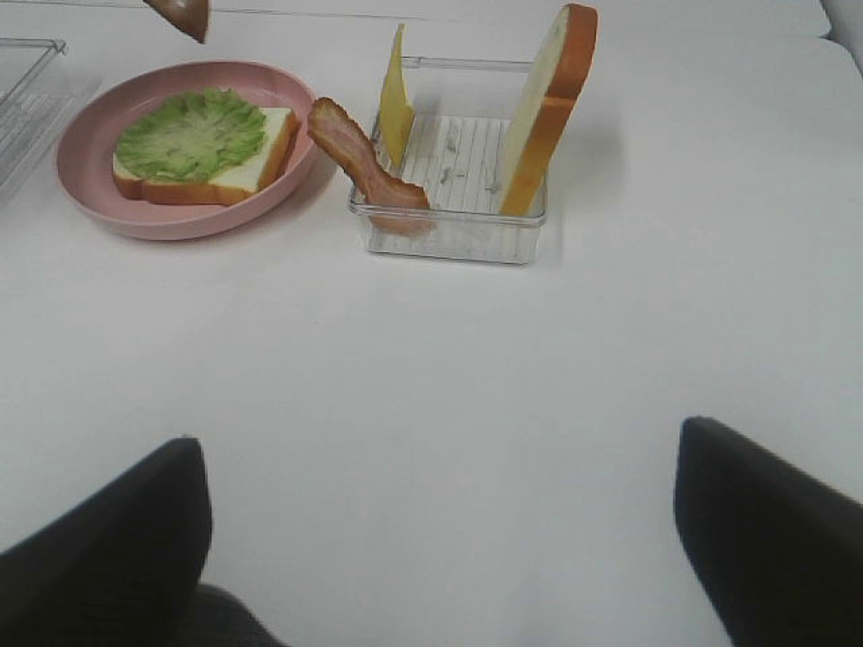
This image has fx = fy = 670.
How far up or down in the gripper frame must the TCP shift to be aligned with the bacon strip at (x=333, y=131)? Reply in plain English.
The up/down offset of the bacon strip at (x=333, y=131) from the tool axis, in the gripper's own frame, is 0.018 m up.
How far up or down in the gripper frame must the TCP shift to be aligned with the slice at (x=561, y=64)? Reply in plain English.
The up/down offset of the slice at (x=561, y=64) from the tool axis, in the gripper's own frame, is 0.059 m up.
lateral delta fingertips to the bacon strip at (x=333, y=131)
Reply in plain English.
Laterally, the bacon strip at (x=333, y=131) lies away from the gripper tips by 0.056 m left.
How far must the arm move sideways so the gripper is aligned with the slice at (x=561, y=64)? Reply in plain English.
Relative to the jaws, the side-to-side position of the slice at (x=561, y=64) is 0.084 m right.
